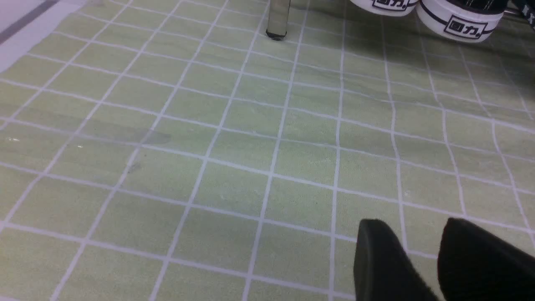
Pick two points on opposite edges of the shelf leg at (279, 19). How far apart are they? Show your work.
Real size ≈ 2.1 cm
Endpoints: (267, 18), (287, 20)
Apparent size = √((287 − 267)² + (20 − 18)²) = 20 px
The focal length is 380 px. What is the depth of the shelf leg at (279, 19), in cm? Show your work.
Depth = focal length × real size ÷ apparent size = 380 × 2.1 ÷ 20 = 39.9 cm
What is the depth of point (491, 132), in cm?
34.7
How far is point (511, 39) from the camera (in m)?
0.489
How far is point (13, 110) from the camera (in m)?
0.283
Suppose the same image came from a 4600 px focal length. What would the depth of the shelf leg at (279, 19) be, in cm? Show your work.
Depth = focal length × real size ÷ apparent size = 4600 × 2.1 ÷ 20 = 483.0 cm
